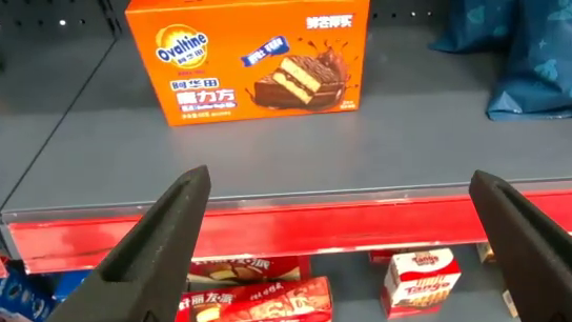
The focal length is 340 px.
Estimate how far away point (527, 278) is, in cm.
9.0
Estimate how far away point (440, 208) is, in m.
0.262
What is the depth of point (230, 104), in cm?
30.4
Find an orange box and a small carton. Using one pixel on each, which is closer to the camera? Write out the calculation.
Orange box: at (248, 58), depth: about 27.5 cm
Small carton: at (243, 272), depth: about 61.2 cm
Compare the depths: 27.5 < 61.2
Closer to the camera: orange box
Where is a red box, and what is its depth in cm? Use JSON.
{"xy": [231, 319], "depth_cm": 50.1}
